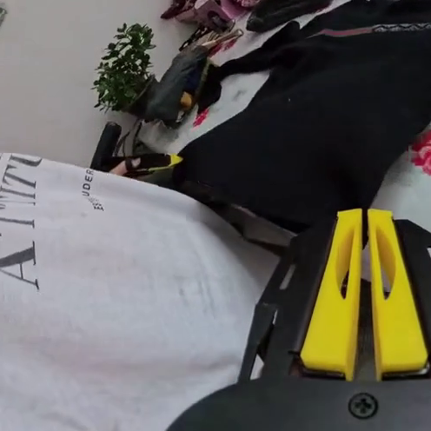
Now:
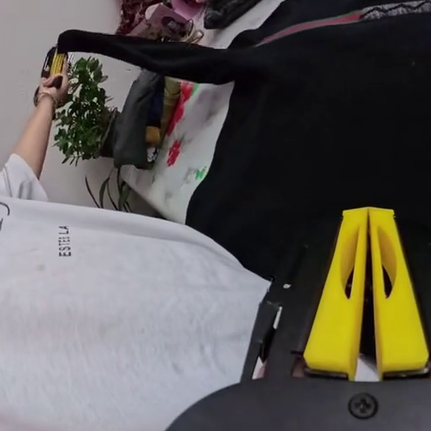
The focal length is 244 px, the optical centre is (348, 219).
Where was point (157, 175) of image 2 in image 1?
[181, 133]
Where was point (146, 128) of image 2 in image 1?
[183, 93]
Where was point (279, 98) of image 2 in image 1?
[293, 84]
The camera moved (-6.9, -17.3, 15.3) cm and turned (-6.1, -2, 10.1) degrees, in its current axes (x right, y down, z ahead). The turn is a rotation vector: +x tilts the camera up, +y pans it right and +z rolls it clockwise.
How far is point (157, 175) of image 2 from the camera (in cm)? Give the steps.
In image 1: (181, 133)
Lens distortion: too large to triangulate
Depth: about 70.6 cm
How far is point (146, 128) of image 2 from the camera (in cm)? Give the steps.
In image 1: (183, 93)
Lens distortion: too large to triangulate
Depth: about 62.5 cm
